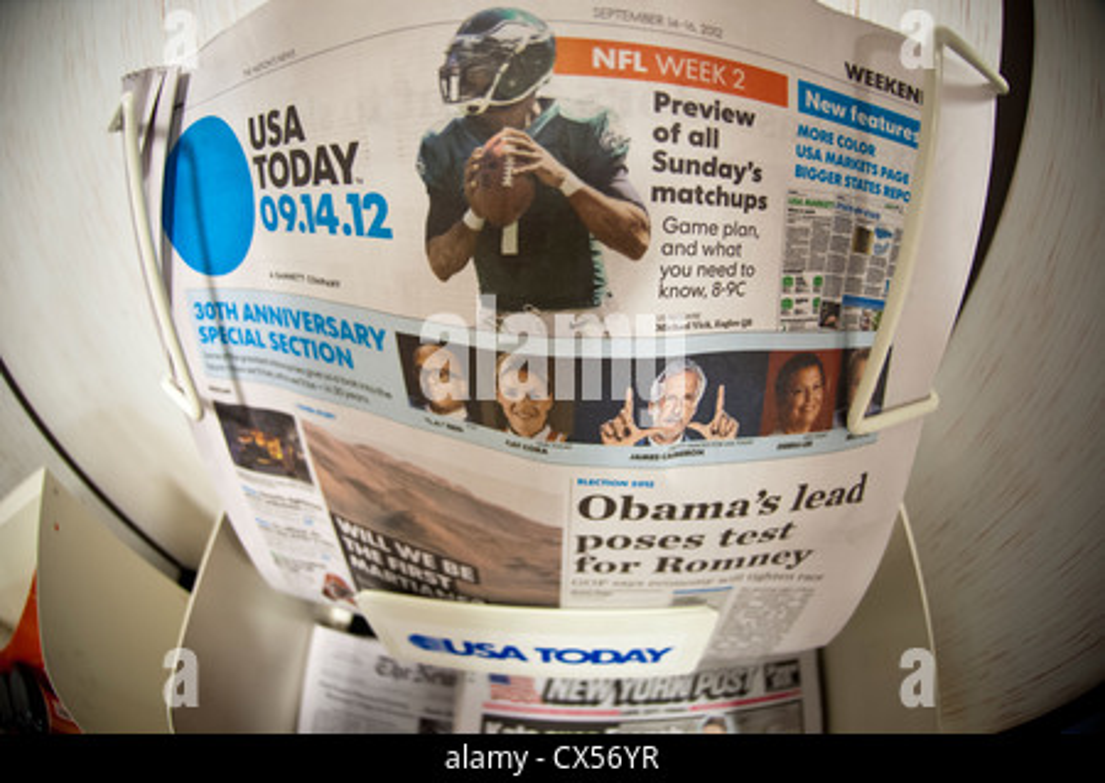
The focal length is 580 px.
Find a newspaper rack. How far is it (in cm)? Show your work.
Pixel: (561, 624)
Edge pixels: (192, 418), (936, 403)
Size in pixels = sqrt((936 - 192)^2 + (418 - 403)^2) = 744 px
Real size ≈ 30.6 cm
Distance = focal length * real size / size in pixels = 580 * 30.6 / 744 = 23.9 cm
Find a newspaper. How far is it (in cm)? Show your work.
Pixel: (649, 703)
Edge pixels: (457, 708), (818, 695)
Size in pixels = sqrt((818 - 457)^2 + (708 - 695)^2) = 361 px
Real size ≈ 18.9 cm
Distance = focal length * real size / size in pixels = 580 * 18.9 / 361 = 30.4 cm
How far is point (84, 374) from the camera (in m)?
0.306
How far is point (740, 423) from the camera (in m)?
0.204
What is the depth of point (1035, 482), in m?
0.261
